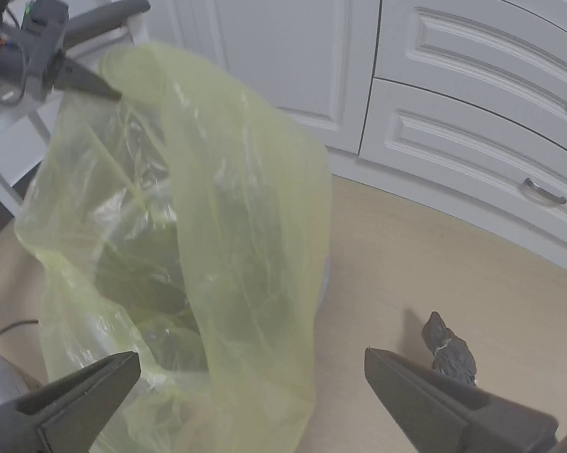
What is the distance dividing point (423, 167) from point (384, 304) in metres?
0.291

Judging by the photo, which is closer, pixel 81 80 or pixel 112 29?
pixel 81 80

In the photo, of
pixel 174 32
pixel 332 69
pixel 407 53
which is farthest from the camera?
pixel 174 32

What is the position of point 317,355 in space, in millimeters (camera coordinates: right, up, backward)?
(58, -203, -363)

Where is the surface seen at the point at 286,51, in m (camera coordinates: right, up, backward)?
(0.016, 0.350, -0.433)

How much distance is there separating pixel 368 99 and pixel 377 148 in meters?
0.107

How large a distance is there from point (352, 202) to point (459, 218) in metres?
0.265

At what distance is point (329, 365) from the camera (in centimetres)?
35.3

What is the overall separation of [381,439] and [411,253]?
340mm

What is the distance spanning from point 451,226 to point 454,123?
239 millimetres

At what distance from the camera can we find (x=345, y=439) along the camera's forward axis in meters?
0.281

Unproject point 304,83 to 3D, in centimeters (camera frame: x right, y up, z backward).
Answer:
(5.1, 29.7, -47.3)

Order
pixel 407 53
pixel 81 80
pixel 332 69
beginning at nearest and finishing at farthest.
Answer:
1. pixel 81 80
2. pixel 407 53
3. pixel 332 69

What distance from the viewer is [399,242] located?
1.637 ft

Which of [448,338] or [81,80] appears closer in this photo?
[81,80]

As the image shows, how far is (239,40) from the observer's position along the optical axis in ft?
1.472

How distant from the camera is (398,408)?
2.83 inches

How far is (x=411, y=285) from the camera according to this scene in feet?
1.433

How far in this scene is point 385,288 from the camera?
435 mm

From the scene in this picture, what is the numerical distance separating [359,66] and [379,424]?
1.923 feet

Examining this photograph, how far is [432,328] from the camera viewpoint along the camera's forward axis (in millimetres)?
312

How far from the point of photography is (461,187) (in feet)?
1.528

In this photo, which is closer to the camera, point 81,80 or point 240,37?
point 81,80
